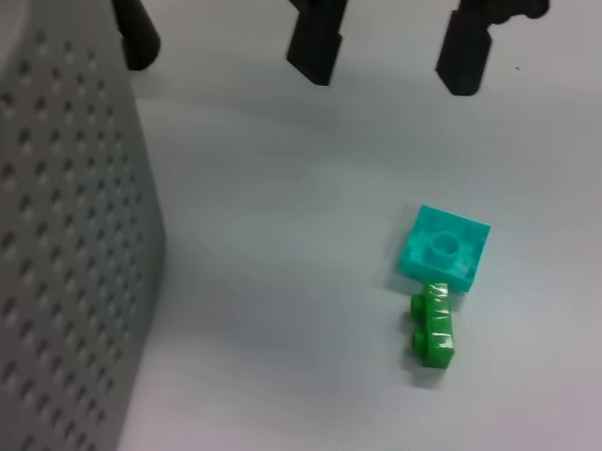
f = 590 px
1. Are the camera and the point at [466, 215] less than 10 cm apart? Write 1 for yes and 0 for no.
0
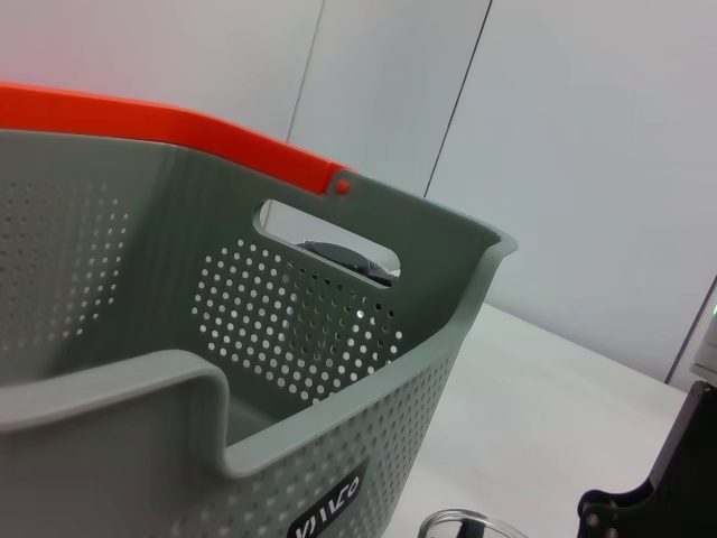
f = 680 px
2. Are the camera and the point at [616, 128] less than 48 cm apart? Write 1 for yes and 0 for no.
0
